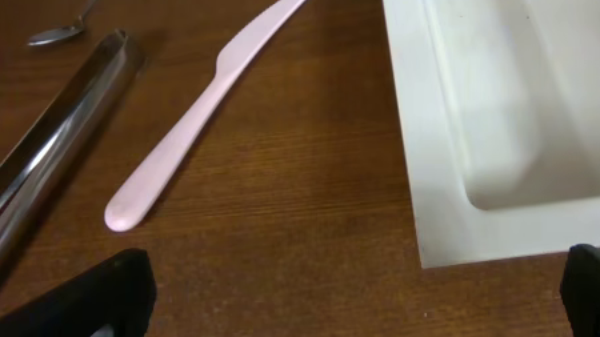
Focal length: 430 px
Side offset from my fingertips to the pink knife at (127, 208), in centimeters? -> left: 11.7 cm
How deep is the pink knife relative to the fingertips, in the gripper's pointing direction, in centimeters? -> 10.2 cm
